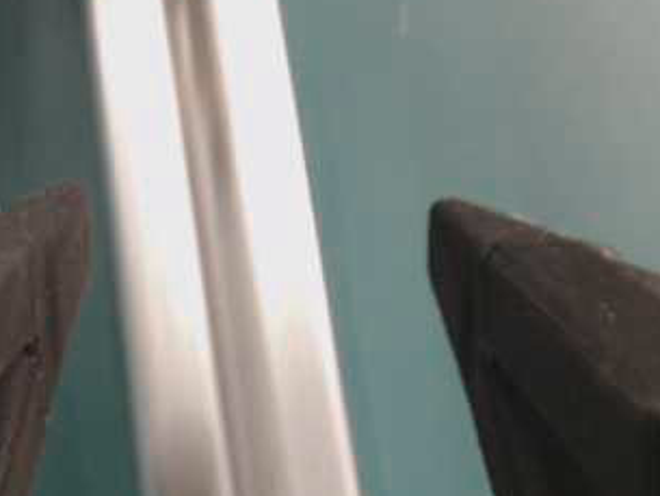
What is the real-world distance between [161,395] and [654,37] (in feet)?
0.393

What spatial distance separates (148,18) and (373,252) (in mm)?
56

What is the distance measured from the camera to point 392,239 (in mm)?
235

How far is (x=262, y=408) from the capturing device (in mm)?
193

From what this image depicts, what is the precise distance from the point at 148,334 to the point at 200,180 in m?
0.025

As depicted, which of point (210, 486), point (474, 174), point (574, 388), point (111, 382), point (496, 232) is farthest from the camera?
point (474, 174)

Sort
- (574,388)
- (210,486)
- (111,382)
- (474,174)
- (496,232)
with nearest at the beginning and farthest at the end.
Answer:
(574,388)
(496,232)
(210,486)
(111,382)
(474,174)

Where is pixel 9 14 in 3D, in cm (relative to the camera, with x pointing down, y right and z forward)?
(-4.1, -5.6, 23.5)

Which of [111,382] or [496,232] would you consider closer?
[496,232]

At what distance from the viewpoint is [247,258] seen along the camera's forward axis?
7.79 inches

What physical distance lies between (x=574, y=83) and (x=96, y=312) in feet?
0.312

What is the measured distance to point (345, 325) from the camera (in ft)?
0.750

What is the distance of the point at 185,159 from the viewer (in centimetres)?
20.2

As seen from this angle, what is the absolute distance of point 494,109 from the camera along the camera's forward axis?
0.245 meters

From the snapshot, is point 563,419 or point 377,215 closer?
point 563,419

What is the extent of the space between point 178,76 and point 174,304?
3.6 cm

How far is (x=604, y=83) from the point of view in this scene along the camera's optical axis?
0.251m

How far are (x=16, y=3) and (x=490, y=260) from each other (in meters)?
0.126

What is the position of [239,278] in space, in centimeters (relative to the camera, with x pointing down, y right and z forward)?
(0.4, -1.3, 19.8)

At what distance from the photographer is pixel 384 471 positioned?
0.223 meters

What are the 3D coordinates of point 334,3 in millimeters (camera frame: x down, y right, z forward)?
(-44, 1, 246)

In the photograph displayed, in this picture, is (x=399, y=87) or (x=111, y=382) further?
(x=399, y=87)

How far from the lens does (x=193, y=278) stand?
197 mm
